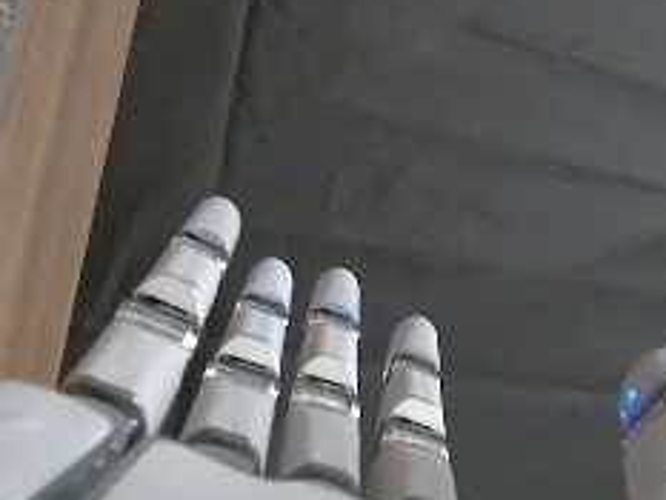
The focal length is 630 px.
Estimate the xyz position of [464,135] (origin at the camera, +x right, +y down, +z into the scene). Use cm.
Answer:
(12.3, -9.4, 59.1)

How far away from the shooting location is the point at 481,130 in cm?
59.4

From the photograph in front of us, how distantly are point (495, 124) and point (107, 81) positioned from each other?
1.086 feet

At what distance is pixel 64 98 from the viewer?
0.374 metres

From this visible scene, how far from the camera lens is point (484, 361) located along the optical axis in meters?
0.602

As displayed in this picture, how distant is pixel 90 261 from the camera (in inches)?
20.89

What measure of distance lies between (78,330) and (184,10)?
0.828 ft

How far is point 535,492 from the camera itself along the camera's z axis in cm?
61.9

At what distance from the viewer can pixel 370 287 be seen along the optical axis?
577 millimetres

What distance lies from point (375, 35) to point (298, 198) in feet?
0.478

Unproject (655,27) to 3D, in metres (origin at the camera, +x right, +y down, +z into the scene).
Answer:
(0.315, -0.197, 0.625)

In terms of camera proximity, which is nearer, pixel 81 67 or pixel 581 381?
pixel 81 67

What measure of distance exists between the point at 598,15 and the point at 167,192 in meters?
0.425

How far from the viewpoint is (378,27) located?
0.574 metres

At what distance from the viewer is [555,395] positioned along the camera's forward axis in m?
0.619

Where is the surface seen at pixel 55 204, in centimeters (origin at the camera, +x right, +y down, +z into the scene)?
(-16.2, -2.3, 39.5)

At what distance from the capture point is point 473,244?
0.596 meters

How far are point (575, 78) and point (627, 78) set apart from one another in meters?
0.056

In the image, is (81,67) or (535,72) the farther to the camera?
(535,72)

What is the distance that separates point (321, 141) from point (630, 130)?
0.308 m

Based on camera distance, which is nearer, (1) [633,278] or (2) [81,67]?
(2) [81,67]
